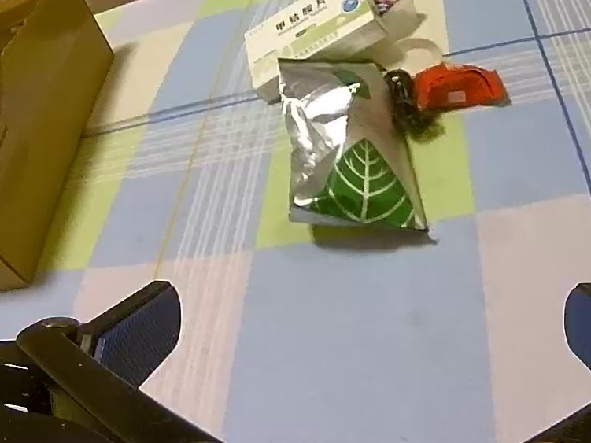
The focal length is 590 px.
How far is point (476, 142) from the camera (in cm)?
40.8
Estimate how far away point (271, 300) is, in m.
0.352
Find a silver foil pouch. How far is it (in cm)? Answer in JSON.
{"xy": [350, 160], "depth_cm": 36.5}
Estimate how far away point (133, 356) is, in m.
0.098
